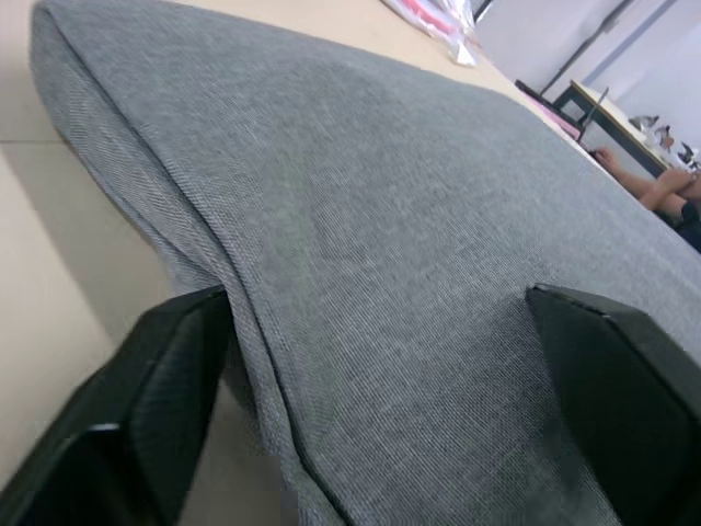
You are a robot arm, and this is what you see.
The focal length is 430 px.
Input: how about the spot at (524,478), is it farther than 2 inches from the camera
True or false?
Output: True.
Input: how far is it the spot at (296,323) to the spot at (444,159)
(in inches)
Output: 3.1 inches.
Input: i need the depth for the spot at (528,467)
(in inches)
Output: 3.3 inches.
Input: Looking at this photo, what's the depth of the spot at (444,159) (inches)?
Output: 5.4 inches.
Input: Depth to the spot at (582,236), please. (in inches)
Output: 5.7 inches.
